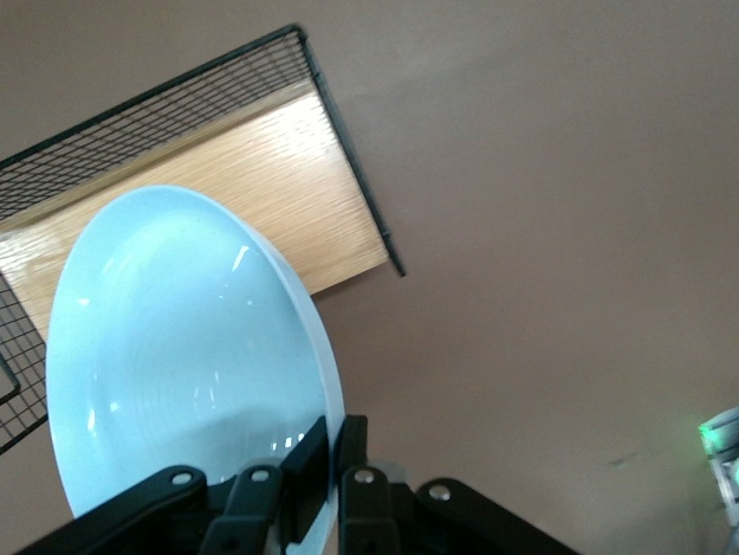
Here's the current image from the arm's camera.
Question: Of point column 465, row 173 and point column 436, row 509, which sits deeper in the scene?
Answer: point column 465, row 173

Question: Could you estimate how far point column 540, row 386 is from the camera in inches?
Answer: 22 inches

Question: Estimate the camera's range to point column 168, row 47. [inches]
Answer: 19 inches

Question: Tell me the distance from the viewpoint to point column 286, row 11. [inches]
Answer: 19 inches

